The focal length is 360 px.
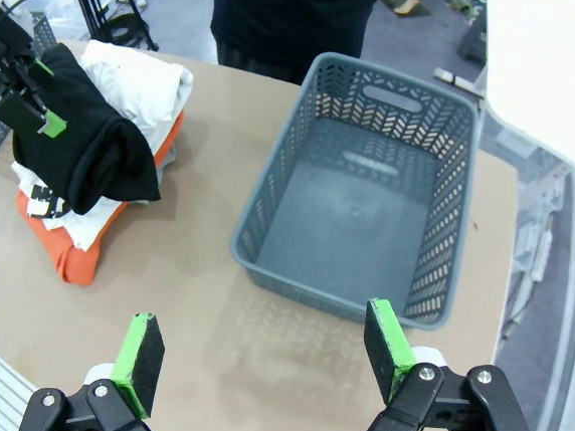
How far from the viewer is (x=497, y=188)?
51.9 cm

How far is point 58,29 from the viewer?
1.826 metres

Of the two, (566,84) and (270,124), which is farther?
(566,84)

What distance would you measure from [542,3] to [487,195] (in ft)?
2.883

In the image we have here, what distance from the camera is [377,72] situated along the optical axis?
1.458ft

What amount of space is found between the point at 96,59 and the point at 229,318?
1.244 feet

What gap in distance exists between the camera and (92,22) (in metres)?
1.467

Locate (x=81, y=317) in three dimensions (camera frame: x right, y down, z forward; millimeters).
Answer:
(-276, 137, 427)

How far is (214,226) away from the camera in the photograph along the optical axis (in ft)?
1.588

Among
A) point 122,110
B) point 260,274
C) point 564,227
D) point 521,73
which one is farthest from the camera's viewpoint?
point 564,227

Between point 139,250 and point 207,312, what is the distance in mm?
129

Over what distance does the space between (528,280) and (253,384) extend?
1.442 meters

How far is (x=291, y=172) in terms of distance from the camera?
498mm

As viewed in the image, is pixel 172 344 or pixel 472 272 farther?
pixel 472 272

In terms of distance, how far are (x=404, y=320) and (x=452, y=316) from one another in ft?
0.536

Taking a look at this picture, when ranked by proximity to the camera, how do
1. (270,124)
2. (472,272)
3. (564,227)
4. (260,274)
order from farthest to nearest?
(564,227) > (270,124) > (472,272) > (260,274)

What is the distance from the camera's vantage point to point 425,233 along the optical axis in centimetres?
47.2

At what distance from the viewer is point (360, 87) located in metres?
0.477

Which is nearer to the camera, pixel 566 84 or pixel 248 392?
pixel 248 392

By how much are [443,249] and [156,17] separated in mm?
2268

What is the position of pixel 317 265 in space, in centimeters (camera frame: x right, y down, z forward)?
(3.8, 6.4, 46.3)

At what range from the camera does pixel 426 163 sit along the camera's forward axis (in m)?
0.528

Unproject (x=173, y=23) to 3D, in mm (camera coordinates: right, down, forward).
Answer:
(-682, -1164, 1934)
